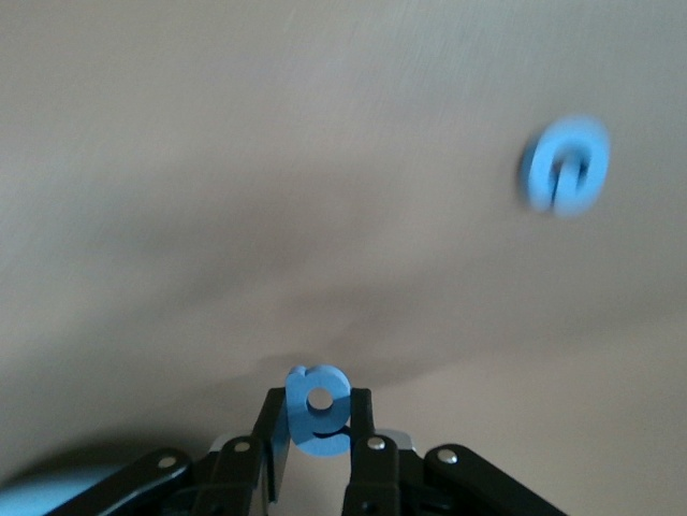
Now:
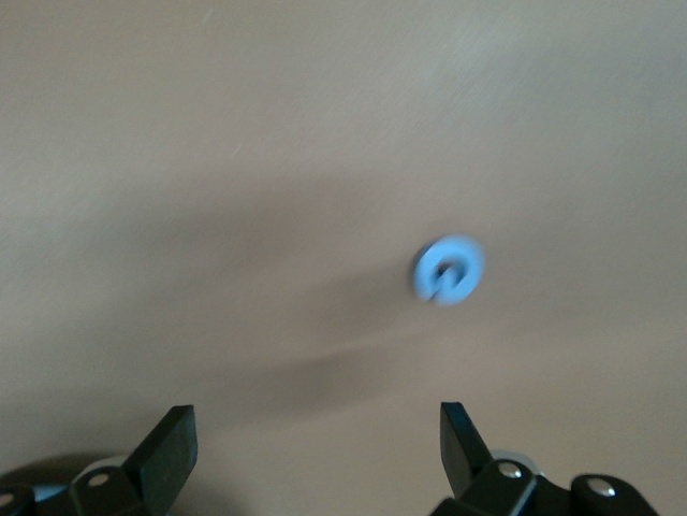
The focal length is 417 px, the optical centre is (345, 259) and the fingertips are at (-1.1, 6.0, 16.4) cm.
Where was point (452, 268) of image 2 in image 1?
[570, 161]
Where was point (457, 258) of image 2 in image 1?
[575, 146]
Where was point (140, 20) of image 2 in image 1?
out of view
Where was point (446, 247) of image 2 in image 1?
[558, 136]
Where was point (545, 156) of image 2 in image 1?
out of view
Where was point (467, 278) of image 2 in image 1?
[592, 171]
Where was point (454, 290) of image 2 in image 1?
[578, 191]
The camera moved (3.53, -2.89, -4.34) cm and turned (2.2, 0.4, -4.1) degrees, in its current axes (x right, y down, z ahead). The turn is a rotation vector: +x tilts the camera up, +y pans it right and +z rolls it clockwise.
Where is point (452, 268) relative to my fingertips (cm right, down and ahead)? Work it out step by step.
Same point in image 1: (570, 161)
Lens distortion: small
Corrected for the turn = (570, 161) rotated by (-2.2, -0.4, 4.1) degrees = (570, 194)
Shift in x = 570 - 452 = 118 px
Pixels from centre = 570 - 345 = 225 px
Depth = (focal length · move right - pixels from centre · move ahead) / shift = (417 · 3.53 - 225 · (-4.34)) / 118 = (1472.01 - (-976.5)) / 118 = 2448.51 / 118 = 20.8 cm
Right of the camera = (x - centre x) · depth / focal length = (452 - 345) · 20.8 / 417 = 5.3 cm
Down from the camera = (y - centre y) · depth / focal length = (268 - 259) · 20.8 / 417 = 0.4 cm
From the fingertips = (right, down, depth) - fingertips = (5.3, 0.4, 20.8) - (-1.1, 6.0, 16.4) = (6.4, -5.6, 4.4) cm
Between the fingers? no
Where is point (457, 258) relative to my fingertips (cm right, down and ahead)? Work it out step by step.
Same point in image 1: (575, 146)
Lens distortion: small
Corrected for the turn = (575, 146) rotated by (-2.2, -0.4, 4.1) degrees = (576, 180)
Shift in x = 576 - 457 = 119 px
Pixels from centre = 576 - 345 = 231 px
Depth = (focal length · move right - pixels from centre · move ahead) / shift = (417 · 3.53 - 231 · (-4.34)) / 119 = (1472.01 - (-1002.54)) / 119 = 2474.55 / 119 = 20.8 cm
Right of the camera = (x - centre x) · depth / focal length = (457 - 345) · 20.8 / 417 = 5.6 cm
Down from the camera = (y - centre y) · depth / focal length = (258 - 259) · 20.8 / 417 = 0.0 cm
From the fingertips = (right, down, depth) - fingertips = (5.6, 0.0, 20.8) - (-1.1, 6.0, 16.4) = (6.7, -6.0, 4.4) cm
Between the fingers? no
